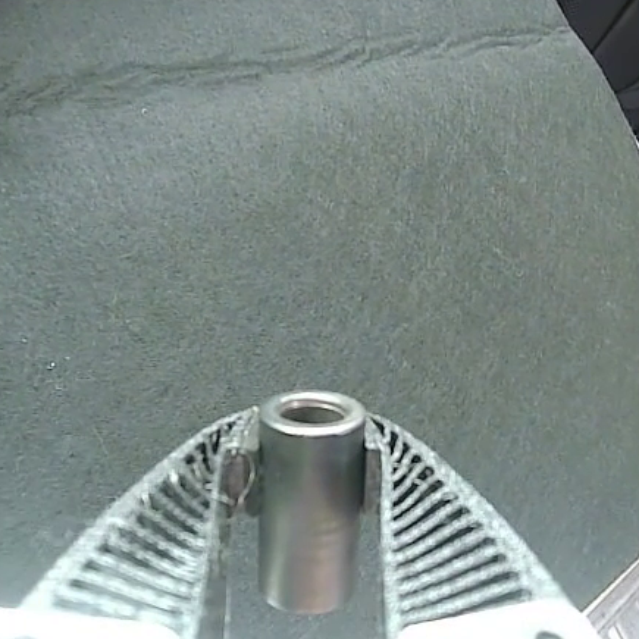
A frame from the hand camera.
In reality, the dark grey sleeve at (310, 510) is 2.0cm wide.
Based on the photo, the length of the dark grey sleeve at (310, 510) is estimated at 4.3cm.
